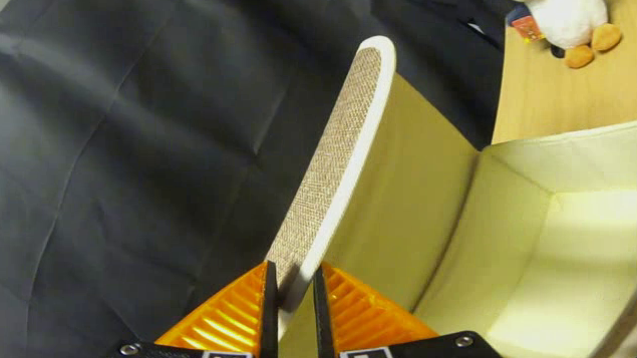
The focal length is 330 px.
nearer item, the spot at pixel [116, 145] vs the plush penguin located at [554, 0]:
the plush penguin located at [554, 0]
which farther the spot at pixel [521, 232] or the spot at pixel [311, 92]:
the spot at pixel [311, 92]
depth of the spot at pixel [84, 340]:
69.1 centimeters
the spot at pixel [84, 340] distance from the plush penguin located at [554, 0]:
138.6 centimeters
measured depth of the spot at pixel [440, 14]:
75.8 centimeters
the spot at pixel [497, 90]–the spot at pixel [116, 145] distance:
107.2 centimeters
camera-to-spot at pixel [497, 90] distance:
83.9 centimeters
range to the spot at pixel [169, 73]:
77.2 centimeters
